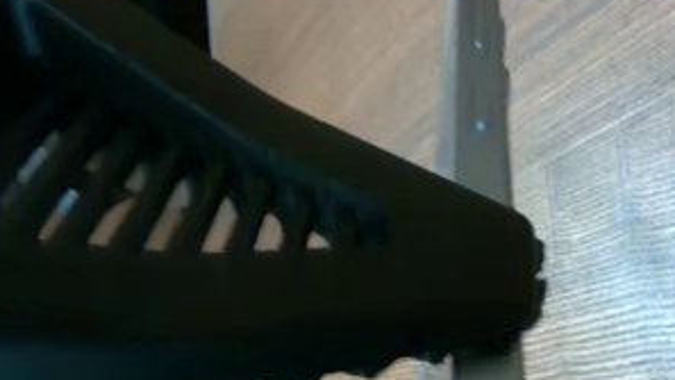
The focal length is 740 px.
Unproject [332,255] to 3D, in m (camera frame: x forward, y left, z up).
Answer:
(0.067, 0.000, -0.006)

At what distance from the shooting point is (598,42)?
263 mm

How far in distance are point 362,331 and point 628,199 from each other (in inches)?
7.79

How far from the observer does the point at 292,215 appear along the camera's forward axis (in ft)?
0.245

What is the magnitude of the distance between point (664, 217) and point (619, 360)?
0.050 m

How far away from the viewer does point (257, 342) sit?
2.43 inches

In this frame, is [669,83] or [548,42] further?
[548,42]

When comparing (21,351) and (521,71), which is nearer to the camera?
(21,351)

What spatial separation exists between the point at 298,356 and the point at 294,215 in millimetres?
16

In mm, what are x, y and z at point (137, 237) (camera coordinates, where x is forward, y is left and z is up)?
(70, 17, -4)

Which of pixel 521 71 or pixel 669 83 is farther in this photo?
pixel 521 71

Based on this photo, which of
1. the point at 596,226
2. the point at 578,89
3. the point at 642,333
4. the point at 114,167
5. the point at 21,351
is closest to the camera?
the point at 21,351

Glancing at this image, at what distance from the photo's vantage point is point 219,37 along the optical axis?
2.494 ft

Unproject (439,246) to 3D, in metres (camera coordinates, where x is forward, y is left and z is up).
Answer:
(0.070, -0.010, -0.005)

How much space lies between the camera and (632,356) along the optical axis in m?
0.224

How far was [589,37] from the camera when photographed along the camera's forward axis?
0.269 m

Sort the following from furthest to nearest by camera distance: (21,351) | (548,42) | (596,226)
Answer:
(548,42) > (596,226) > (21,351)

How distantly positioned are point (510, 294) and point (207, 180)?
3.3 centimetres

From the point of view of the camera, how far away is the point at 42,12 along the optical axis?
84mm

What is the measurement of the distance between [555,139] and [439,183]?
217 mm

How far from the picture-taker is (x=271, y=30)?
622mm

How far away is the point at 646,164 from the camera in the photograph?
0.232 metres
